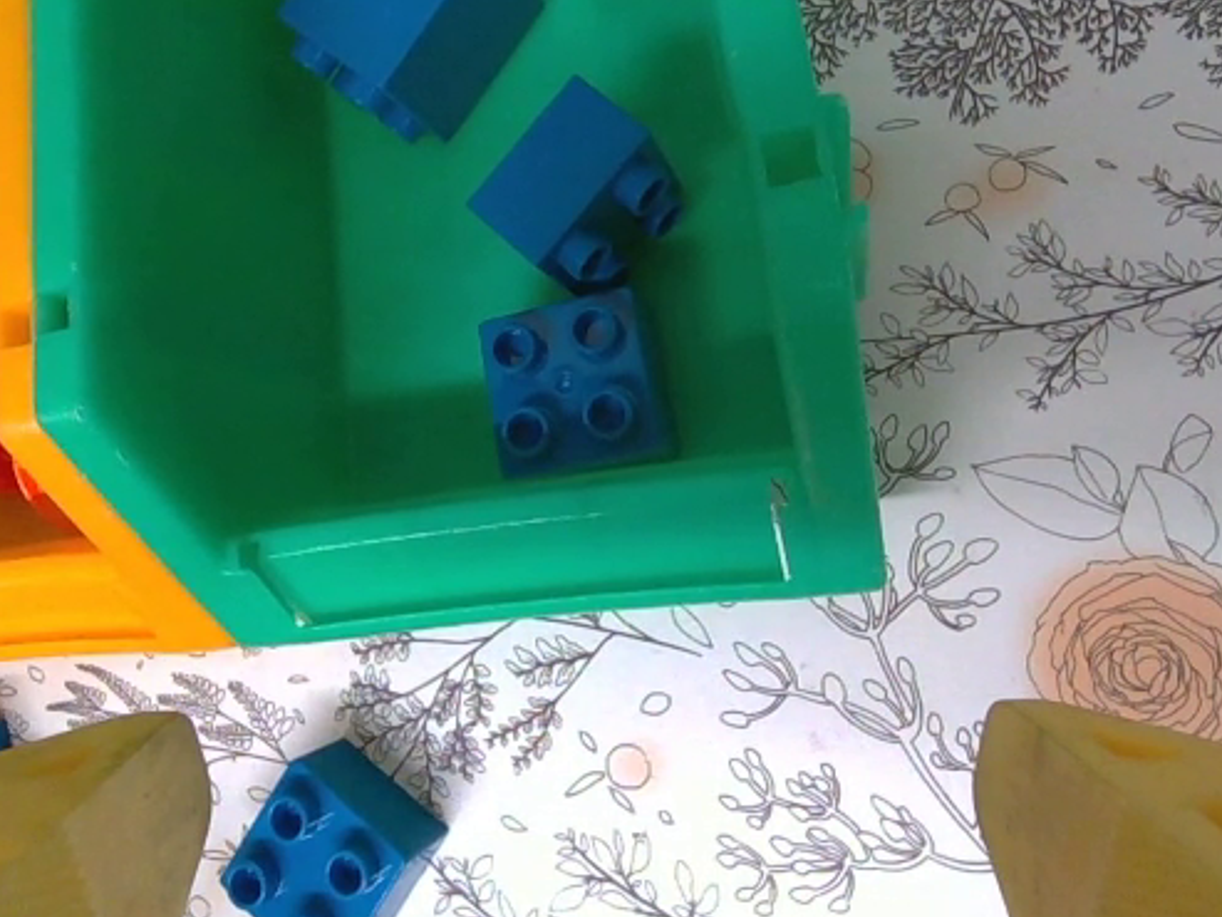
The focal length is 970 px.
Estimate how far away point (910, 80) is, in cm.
19.2
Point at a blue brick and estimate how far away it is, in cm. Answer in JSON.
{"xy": [328, 866], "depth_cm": 18.5}
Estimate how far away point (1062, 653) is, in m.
0.172
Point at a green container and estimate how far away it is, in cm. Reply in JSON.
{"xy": [266, 278], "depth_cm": 19.3}
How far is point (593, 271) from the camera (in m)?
0.186
